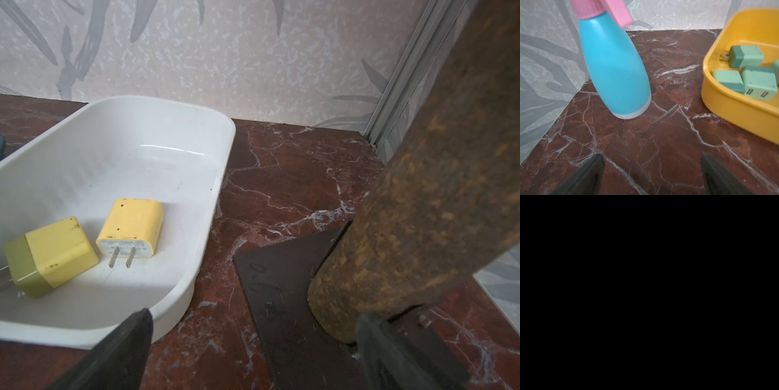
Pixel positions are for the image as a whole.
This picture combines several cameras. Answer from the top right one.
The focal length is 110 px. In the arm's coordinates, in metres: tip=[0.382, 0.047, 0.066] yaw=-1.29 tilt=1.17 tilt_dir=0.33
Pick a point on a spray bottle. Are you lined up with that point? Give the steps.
Spray bottle: at (614, 71)
Spot straight below the gripper: (656, 170)
Gap right in the image ≈ -0.040 m
Gap up in the image ≈ 0.079 m
Image right, in the arm's axes = (cos(yaw), sin(yaw)) = (cos(-1.29), sin(-1.29)) = (0.277, -0.961)
Image up, in the arm's axes = (-sin(yaw), cos(yaw)) = (0.961, 0.277)
Move = gap right * image right + gap up * image up = -0.040 * (0.277, -0.961) + 0.079 * (0.961, 0.277) = (0.065, 0.060) m
Goal = tip + move = (0.382, 0.047) + (0.065, 0.060) = (0.447, 0.107) m
Distance to move = sqrt(0.065^2 + 0.060^2) = 0.088 m
Lined up (within 0.02 m)? 0.088 >= 0.02, so no
